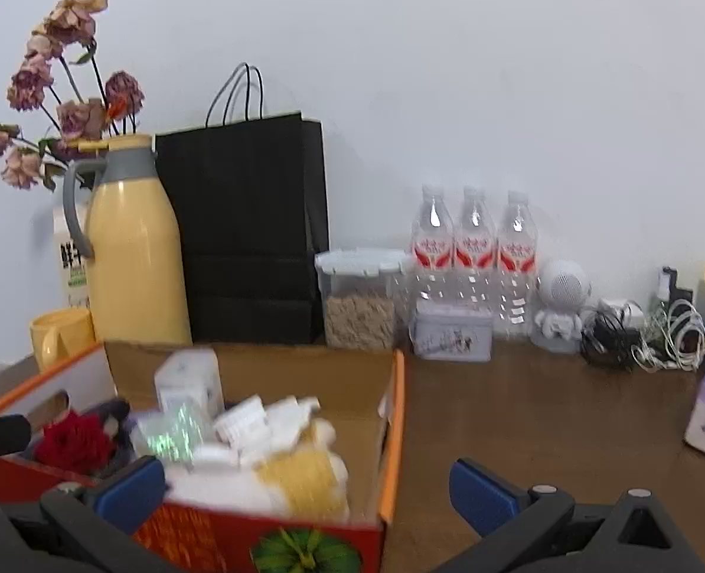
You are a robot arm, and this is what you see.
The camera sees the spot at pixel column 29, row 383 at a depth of 322 millimetres.
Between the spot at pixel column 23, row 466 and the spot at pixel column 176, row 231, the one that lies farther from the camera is the spot at pixel column 176, row 231.
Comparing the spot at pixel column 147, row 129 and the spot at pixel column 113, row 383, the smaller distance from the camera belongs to the spot at pixel column 113, row 383.
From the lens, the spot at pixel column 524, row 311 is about 644 millimetres away.
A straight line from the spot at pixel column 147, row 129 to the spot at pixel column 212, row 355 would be 582 millimetres long.
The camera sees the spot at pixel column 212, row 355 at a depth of 357 millimetres.
